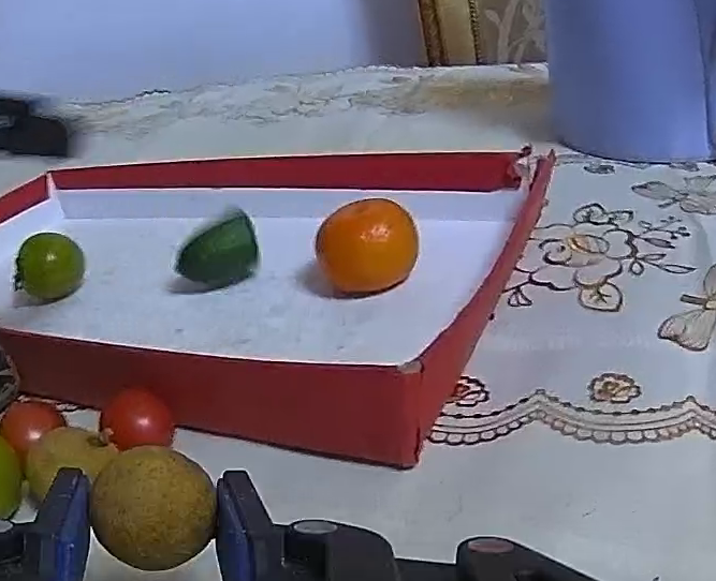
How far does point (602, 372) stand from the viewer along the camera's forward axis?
26.9 centimetres

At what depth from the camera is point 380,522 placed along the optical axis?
220 mm

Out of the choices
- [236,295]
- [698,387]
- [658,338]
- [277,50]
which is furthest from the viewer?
[277,50]

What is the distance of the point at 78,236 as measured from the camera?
1.517 ft

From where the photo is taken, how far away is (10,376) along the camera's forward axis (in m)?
0.29

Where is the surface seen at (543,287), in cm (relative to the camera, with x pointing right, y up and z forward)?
(7.8, 0.1, 33.0)

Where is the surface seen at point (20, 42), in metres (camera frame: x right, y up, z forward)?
(-0.503, 0.390, 1.116)

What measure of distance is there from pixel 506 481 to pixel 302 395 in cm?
6.6

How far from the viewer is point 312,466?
0.24 meters

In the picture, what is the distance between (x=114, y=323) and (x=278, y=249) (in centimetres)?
9.2

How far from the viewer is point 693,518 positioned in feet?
0.66

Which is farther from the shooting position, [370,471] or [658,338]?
[658,338]

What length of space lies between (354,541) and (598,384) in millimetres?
186

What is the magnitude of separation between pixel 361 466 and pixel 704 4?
1.082 ft

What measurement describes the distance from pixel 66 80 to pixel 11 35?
11.6cm

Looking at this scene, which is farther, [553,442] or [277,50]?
[277,50]

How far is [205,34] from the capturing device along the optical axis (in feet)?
3.60

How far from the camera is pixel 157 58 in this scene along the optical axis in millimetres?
1116

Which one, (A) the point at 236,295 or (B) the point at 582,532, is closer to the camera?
(B) the point at 582,532

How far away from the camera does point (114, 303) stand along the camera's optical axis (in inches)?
14.56

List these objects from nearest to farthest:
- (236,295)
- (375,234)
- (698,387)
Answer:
(698,387), (375,234), (236,295)

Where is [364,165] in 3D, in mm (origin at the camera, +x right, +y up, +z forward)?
(4, 64, 411)

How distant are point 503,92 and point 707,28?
9.50 inches
